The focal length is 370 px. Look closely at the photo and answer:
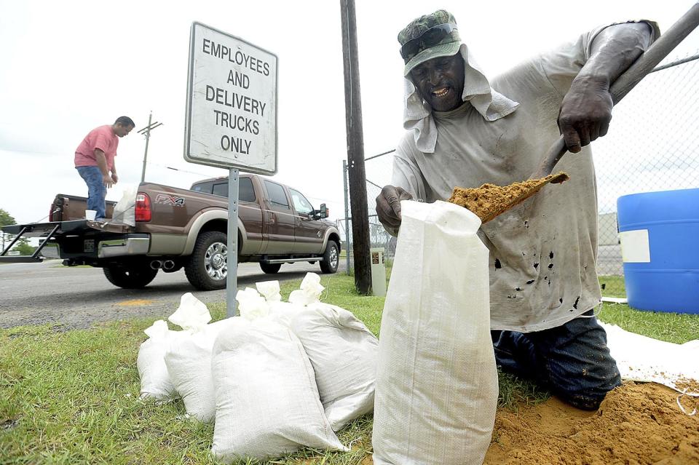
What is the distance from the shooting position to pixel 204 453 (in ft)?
4.16

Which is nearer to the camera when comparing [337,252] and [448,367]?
[448,367]

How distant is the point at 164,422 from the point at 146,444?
0.16m

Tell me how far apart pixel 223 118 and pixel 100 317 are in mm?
2477

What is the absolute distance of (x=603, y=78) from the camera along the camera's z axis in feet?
4.05

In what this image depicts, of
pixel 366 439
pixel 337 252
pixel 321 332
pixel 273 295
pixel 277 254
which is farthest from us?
pixel 337 252

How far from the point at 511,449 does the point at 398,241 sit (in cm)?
82

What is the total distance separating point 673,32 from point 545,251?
0.88 m

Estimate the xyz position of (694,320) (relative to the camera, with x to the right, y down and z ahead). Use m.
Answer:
(2.87, 0.73, 3.06)

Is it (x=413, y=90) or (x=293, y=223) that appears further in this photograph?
(x=293, y=223)

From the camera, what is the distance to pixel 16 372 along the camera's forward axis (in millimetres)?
1941

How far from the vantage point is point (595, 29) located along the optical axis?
1.40 meters

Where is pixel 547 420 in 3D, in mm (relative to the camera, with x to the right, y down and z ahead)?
(810, 770, 1513)

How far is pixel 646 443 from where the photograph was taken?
101 centimetres

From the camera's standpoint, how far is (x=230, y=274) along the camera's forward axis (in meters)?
2.52

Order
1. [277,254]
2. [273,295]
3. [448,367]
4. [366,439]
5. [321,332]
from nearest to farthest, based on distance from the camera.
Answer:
[448,367] < [366,439] < [321,332] < [273,295] < [277,254]

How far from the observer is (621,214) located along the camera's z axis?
3707 mm

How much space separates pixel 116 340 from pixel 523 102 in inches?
116

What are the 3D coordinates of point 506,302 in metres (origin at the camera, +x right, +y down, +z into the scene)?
(0.72, 0.32, 1.70)

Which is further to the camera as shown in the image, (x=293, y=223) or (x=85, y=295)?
(x=293, y=223)

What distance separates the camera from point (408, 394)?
1059 mm

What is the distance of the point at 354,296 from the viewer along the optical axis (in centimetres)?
497

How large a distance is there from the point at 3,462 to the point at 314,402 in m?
0.99
